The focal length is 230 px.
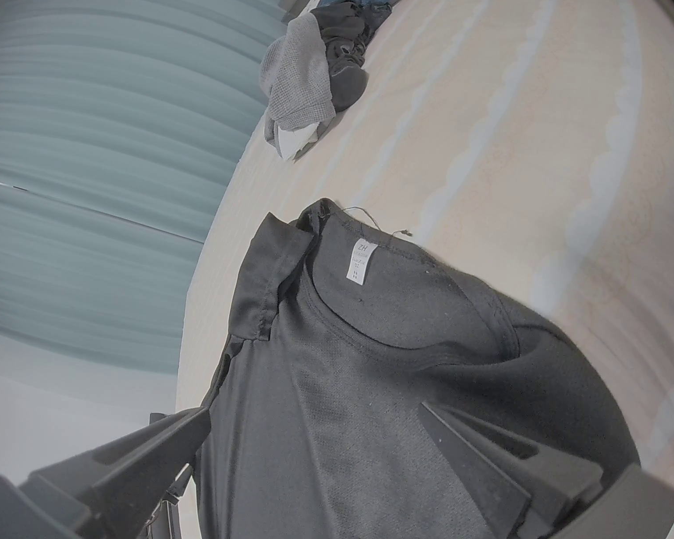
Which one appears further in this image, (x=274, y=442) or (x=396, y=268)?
(x=274, y=442)

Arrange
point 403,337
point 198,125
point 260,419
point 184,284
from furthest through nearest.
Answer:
point 184,284
point 198,125
point 260,419
point 403,337

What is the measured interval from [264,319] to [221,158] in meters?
1.405

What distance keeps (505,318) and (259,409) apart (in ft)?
0.772

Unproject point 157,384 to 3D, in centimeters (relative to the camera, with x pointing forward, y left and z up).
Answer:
(174.5, 185.5, -117.3)

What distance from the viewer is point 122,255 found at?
1.194 meters

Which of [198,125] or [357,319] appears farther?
[198,125]

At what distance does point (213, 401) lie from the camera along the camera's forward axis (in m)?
0.316

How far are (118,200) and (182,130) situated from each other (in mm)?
606

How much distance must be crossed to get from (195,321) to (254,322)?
641mm

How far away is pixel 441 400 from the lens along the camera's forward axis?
9.0 centimetres

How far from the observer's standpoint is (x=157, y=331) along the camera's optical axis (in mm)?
1623

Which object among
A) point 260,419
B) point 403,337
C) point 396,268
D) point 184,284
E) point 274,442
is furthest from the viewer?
point 184,284

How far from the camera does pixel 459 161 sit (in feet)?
0.426

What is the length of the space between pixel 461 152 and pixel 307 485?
9.86 inches

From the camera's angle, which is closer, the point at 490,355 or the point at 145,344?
the point at 490,355

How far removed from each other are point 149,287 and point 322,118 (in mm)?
1844

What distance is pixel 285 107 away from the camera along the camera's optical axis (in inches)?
9.89

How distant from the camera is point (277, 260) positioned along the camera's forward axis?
210 mm

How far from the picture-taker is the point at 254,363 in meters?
0.242

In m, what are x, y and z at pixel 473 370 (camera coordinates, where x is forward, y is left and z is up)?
(0.084, -0.059, -0.041)

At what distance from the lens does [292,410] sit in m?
0.166

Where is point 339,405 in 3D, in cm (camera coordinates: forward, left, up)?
(13.4, -0.3, -8.8)
